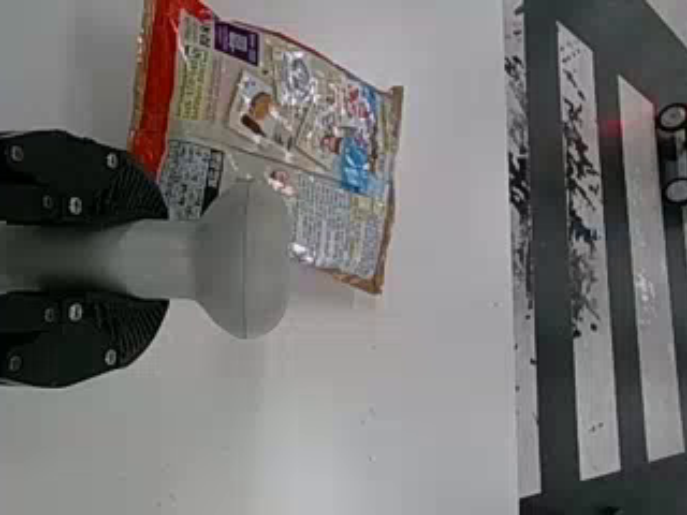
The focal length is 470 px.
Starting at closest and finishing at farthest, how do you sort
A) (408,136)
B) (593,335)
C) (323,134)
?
1. (323,134)
2. (408,136)
3. (593,335)

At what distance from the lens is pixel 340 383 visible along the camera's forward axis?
37.4 cm

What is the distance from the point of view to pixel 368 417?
0.388 meters

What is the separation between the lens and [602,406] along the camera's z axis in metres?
2.297

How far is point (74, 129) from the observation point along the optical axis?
0.872ft

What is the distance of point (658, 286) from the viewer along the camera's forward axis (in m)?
2.949

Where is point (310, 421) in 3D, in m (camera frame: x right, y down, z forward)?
(-0.026, 0.124, 0.351)

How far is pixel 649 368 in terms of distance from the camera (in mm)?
2702

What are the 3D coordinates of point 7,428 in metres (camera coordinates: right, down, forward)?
(-0.174, 0.089, 0.229)

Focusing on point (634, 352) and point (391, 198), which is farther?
point (634, 352)

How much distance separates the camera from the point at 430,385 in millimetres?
442

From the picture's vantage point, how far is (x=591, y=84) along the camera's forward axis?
2.686m

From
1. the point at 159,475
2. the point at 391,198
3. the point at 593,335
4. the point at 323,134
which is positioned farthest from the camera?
the point at 593,335

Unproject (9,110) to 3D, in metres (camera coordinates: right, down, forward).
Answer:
(-0.187, -0.082, 0.247)

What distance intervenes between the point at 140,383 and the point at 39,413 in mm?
54

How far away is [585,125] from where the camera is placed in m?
2.564

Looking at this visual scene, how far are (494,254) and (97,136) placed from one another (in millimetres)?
419

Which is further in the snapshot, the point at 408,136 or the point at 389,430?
the point at 408,136

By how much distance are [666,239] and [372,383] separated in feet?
11.286

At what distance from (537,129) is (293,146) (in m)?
2.198

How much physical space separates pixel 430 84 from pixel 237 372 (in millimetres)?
362

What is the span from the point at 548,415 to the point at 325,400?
1916mm
